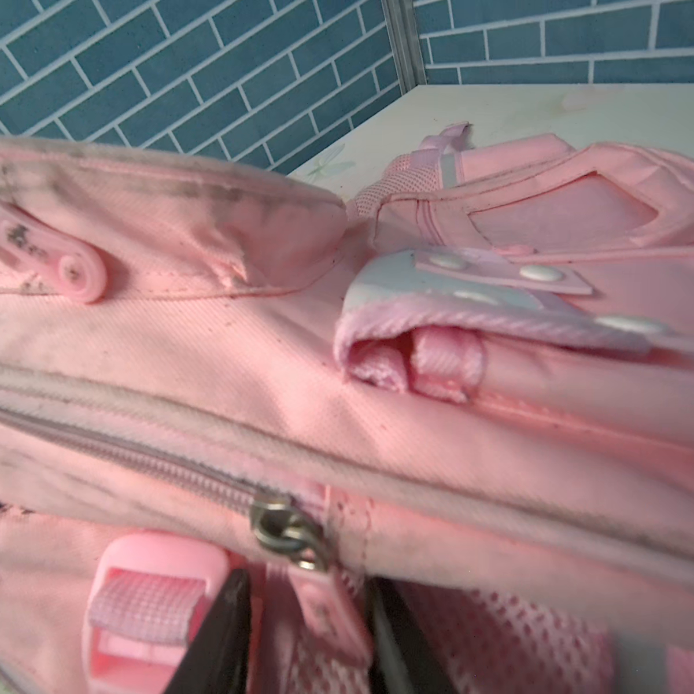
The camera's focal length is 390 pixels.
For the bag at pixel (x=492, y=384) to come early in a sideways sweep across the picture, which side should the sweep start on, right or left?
right
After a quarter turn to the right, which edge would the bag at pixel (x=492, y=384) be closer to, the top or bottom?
bottom
